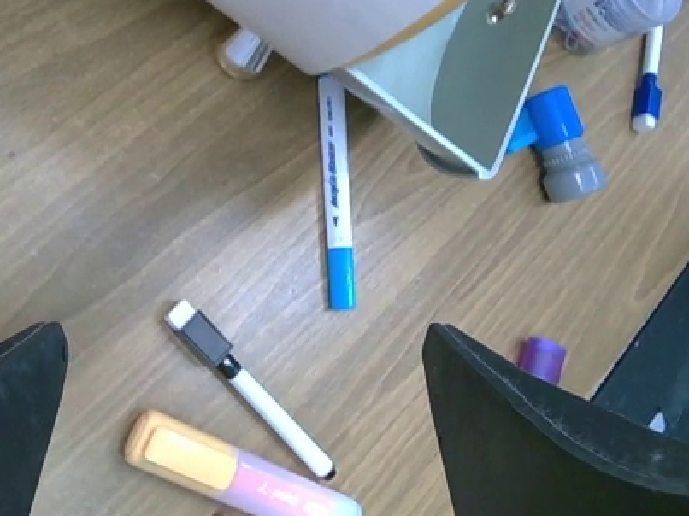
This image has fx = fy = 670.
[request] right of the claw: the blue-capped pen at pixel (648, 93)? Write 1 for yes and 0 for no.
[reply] 1
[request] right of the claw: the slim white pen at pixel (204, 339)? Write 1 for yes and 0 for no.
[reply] 0
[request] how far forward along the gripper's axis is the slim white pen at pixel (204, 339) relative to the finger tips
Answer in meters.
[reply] It's 0.076 meters.
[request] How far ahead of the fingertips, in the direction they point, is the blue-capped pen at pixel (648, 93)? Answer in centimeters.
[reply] 28.6 centimeters forward.
